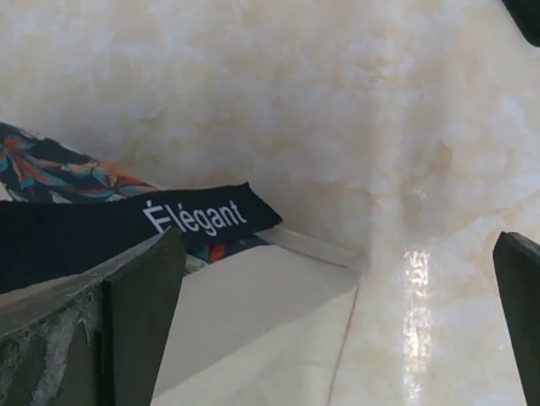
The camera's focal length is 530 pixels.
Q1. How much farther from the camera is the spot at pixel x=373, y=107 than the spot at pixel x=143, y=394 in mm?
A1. Around 210 millimeters

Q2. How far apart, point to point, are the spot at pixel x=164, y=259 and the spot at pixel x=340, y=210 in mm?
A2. Around 226 millimeters

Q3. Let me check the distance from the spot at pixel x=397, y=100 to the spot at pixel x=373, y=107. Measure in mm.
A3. Around 17 millimeters

